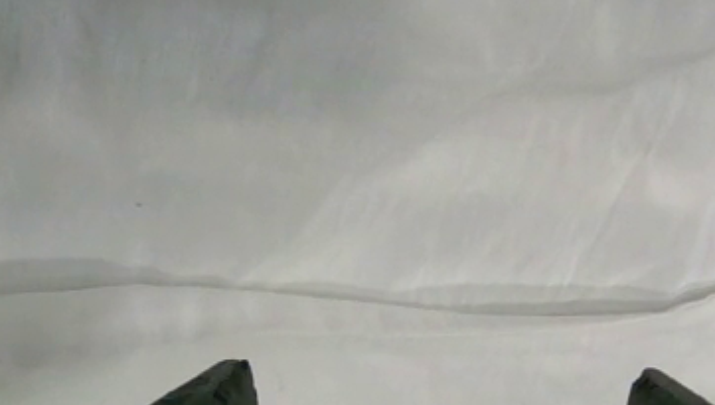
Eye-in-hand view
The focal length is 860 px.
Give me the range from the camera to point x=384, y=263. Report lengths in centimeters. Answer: approx. 28.1 centimeters
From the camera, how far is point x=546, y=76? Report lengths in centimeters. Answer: approx. 26.9 centimeters
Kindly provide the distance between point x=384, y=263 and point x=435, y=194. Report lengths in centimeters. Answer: approx. 2.8 centimeters
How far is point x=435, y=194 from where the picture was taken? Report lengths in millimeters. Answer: approx. 280 millimeters
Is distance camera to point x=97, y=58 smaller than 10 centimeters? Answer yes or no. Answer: no
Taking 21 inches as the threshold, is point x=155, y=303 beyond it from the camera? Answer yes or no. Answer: no
